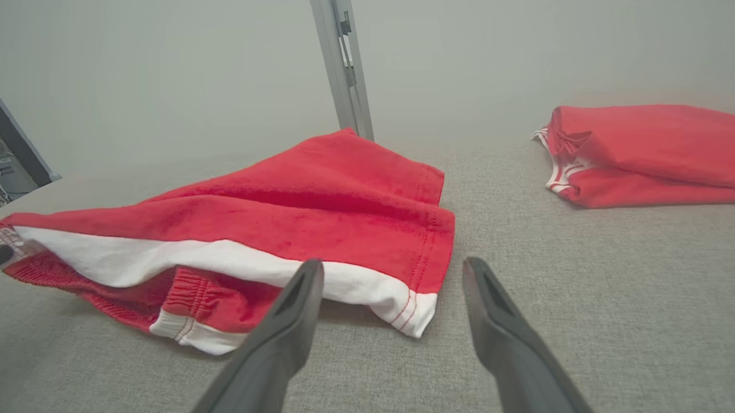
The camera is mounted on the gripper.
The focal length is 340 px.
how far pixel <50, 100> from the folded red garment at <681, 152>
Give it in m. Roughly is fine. 1.27 metres
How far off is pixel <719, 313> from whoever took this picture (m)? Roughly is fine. 0.16 metres, roughly.
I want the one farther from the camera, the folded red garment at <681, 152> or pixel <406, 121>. I think pixel <406, 121>.
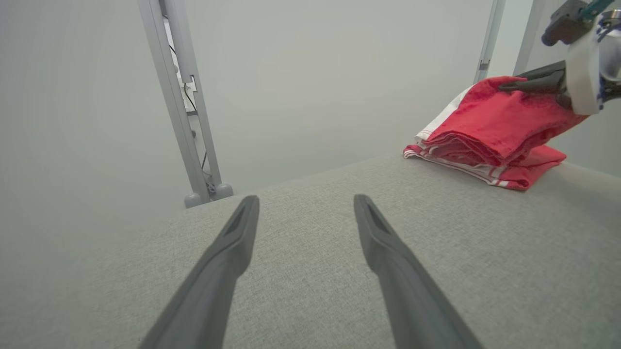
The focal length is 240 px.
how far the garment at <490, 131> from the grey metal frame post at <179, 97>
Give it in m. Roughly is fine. 0.55 metres
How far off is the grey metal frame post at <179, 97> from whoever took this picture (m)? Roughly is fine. 0.49 metres, roughly.
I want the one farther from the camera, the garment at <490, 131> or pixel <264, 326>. I think the garment at <490, 131>.
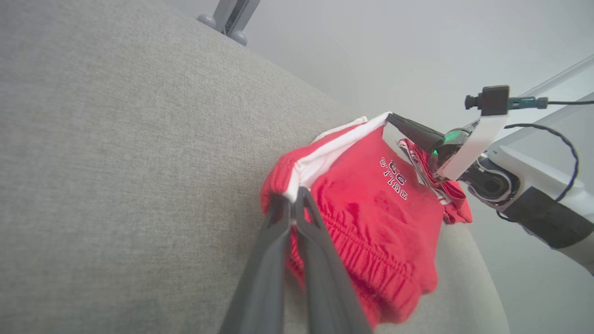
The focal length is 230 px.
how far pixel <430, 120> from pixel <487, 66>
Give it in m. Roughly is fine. 0.25 metres
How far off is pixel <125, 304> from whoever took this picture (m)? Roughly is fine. 0.09 metres, roughly.
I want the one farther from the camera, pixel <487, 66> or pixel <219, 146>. I think pixel <487, 66>.
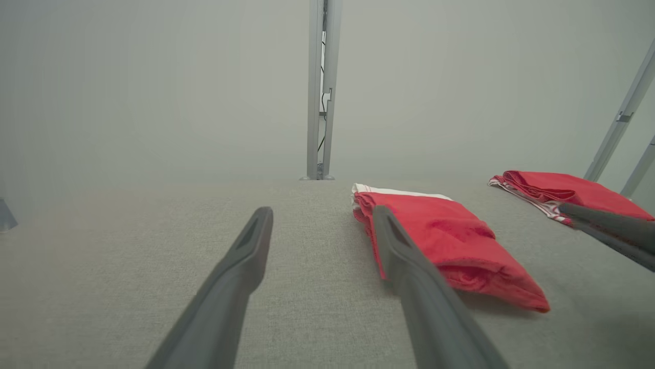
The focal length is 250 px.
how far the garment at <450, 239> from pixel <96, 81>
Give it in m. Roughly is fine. 0.83 metres
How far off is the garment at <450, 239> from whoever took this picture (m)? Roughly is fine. 0.22 metres, roughly.
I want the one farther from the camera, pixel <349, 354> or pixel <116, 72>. I think pixel <116, 72>.
